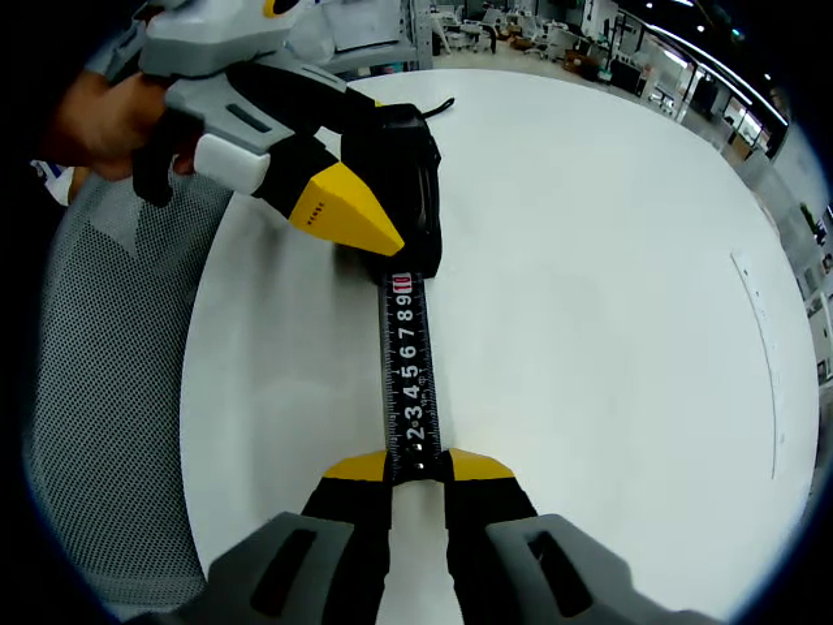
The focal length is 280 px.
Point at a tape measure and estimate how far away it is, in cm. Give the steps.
Pixel: (411, 423)
Edges: (383, 379), (434, 377)
Apparent size = √((434 − 383)² + (379 − 377)²) = 51 px
Actual size ≈ 2.3 cm
Distance from the camera = focal length × actual size ÷ apparent size = 280 × 2.3 ÷ 51 = 12.6 cm
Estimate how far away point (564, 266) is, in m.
0.161
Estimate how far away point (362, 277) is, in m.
0.165
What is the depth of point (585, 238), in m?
0.170
